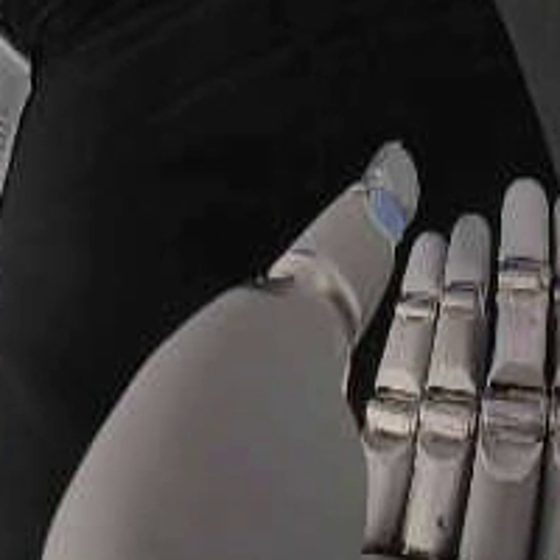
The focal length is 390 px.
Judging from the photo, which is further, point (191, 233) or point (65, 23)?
point (65, 23)

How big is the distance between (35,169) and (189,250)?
33.17 inches

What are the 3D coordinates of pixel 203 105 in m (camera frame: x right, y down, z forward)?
(-0.201, -0.361, 0.934)

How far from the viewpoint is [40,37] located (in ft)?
4.361

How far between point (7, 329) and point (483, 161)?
4.684 feet

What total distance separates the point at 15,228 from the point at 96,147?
450 millimetres

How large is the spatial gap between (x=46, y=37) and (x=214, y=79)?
0.990 metres

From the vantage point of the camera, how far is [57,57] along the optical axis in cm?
136.7

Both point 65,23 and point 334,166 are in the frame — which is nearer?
point 334,166

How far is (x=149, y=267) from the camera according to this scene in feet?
2.927

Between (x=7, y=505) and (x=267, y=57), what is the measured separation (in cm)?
134.0

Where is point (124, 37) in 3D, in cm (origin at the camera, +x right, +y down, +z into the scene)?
(-54.1, -67.1, 116.7)

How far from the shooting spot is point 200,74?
966mm

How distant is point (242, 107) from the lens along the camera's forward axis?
0.880m

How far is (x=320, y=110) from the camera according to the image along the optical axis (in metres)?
0.791

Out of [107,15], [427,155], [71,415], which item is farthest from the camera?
[107,15]

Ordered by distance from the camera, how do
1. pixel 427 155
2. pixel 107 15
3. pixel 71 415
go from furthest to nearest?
pixel 107 15 → pixel 71 415 → pixel 427 155

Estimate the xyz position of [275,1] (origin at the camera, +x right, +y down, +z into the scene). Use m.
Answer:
(-0.023, -0.595, 0.918)

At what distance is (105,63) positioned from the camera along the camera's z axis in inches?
46.56

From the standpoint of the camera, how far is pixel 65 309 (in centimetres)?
99.4

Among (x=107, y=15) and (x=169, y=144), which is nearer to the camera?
(x=169, y=144)

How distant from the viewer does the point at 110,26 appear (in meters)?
1.227

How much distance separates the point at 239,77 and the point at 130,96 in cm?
39.3
